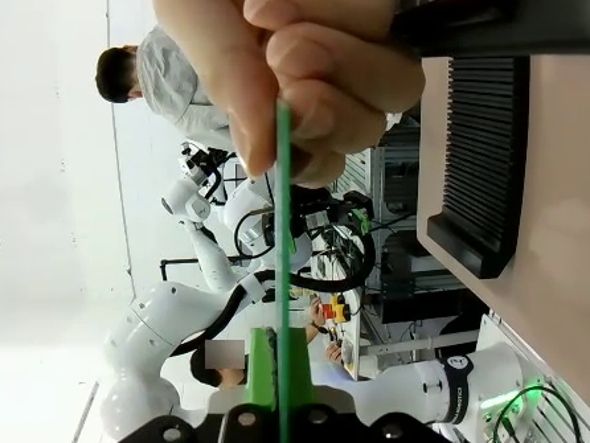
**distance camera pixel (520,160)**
approximately 0.52 metres

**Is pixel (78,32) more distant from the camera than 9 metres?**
no

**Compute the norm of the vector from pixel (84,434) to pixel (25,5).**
approximately 3.89 metres

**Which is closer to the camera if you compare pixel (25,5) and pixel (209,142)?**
pixel (209,142)

